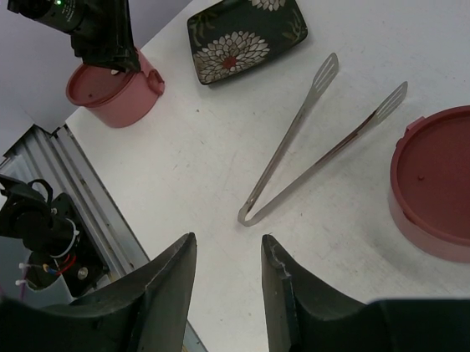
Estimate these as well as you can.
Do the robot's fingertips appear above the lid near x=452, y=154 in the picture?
No.
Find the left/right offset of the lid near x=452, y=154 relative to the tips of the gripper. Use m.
Approximately 0.215 metres to the right.
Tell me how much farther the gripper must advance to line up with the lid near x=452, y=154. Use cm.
The lid near x=452, y=154: 16.3 centimetres.
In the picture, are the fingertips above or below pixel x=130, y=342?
The fingertips appear above pixel x=130, y=342 in the picture.
